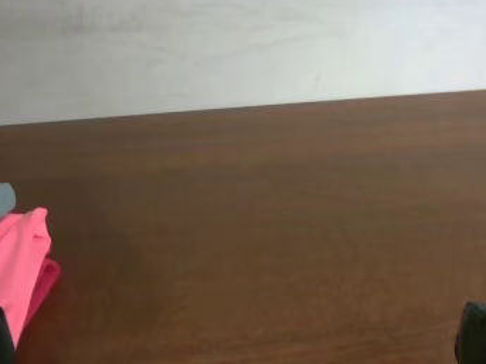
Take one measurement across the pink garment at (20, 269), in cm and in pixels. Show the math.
Physical size ≈ 7.5 cm
Endpoints: (10, 214), (30, 316)
Size in the image = √((30 - 10)² + (316 - 214)²) = 104 px
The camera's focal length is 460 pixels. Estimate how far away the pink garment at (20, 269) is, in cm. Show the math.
Depth = focal length · physical size / size in the image = 460 · 7.5 / 104 = 33.2 cm
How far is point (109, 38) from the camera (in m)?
0.577
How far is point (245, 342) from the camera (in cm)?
29.4
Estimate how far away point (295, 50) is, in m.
0.597
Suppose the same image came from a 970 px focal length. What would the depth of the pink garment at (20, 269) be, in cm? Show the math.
Depth = focal length · physical size / size in the image = 970 · 7.5 / 104 = 70.0 cm
